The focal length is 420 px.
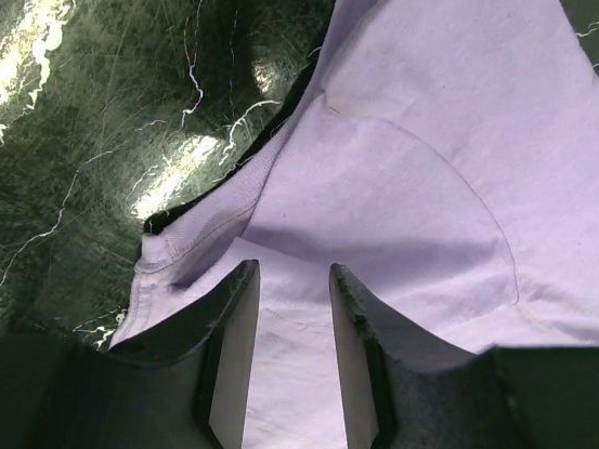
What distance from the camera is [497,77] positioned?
20.2 cm

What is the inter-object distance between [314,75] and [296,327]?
149 mm

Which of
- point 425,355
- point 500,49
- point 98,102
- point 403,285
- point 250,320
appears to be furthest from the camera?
point 403,285

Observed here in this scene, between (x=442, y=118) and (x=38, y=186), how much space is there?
19.0cm

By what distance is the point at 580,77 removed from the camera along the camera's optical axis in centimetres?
21.3

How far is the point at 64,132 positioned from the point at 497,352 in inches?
7.33

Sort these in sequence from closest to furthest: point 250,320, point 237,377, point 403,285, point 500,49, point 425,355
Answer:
1. point 425,355
2. point 237,377
3. point 250,320
4. point 500,49
5. point 403,285

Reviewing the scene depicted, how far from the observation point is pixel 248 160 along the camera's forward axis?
199 millimetres

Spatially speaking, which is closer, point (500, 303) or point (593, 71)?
point (593, 71)

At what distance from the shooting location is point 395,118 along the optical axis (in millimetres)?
199

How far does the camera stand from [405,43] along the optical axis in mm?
183

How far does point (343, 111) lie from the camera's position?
0.195m

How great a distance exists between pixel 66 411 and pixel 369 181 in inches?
7.57

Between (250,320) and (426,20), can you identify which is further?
(426,20)

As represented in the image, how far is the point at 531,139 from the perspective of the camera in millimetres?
227

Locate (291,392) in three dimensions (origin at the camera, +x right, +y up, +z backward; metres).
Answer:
(-0.005, -0.120, -0.303)

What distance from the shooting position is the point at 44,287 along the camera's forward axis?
21.2 cm

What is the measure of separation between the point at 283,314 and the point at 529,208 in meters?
0.161

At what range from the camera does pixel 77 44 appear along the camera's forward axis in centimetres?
15.7

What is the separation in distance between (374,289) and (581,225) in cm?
14.8

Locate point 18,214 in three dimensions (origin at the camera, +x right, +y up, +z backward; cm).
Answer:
(-12.6, 0.4, -18.8)

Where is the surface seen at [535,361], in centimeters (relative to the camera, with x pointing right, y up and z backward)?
(1.9, -1.1, -3.3)

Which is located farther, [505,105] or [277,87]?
[505,105]
